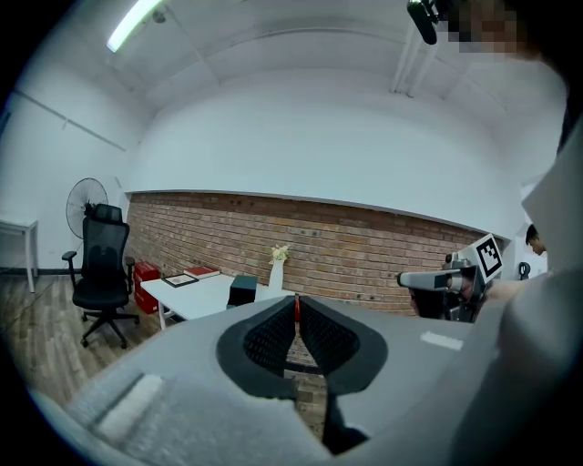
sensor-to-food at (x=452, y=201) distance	Not found.
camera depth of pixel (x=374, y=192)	0.83 metres.
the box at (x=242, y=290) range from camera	0.72 metres.
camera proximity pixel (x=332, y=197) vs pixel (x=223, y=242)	Pixel (x=332, y=197).
